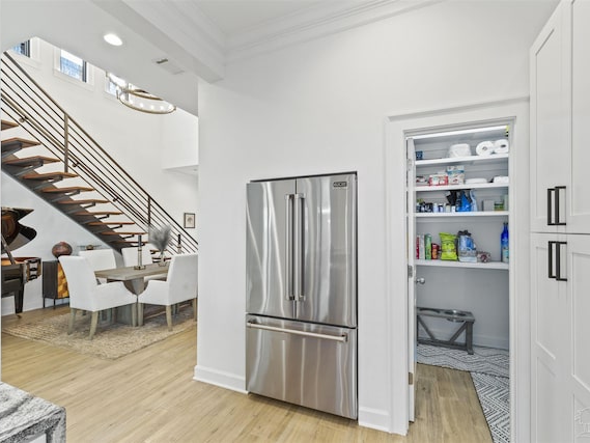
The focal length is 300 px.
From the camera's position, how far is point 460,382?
8.41ft

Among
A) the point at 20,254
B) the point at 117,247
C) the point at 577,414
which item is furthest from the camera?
the point at 117,247

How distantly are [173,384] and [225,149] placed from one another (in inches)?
81.8

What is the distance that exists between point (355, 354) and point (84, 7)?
10.0ft

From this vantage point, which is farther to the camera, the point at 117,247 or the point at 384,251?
the point at 117,247

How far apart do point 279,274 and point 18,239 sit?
3958 mm

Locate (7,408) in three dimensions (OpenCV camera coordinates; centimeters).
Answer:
(-77, 50, 81)

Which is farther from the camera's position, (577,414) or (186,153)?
(186,153)

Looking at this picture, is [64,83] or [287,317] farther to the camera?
[64,83]

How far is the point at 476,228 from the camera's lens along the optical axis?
132 inches

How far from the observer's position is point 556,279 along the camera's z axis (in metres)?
1.27

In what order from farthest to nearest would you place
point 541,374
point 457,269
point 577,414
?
1. point 457,269
2. point 541,374
3. point 577,414

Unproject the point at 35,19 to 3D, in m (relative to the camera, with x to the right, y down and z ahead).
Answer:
(-1.87, -1.46, 2.18)

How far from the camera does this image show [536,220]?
1508 mm

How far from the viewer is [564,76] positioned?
3.96ft

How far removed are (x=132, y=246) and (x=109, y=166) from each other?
5.87ft

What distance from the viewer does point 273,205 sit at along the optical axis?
2.29 m

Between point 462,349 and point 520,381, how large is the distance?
1683mm

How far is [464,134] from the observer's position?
3226 mm

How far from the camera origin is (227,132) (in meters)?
2.60

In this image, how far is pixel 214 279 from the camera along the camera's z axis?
8.69ft

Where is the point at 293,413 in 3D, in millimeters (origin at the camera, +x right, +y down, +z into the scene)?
(-5, 1402, 2175)

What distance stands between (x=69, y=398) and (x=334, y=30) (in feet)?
11.4
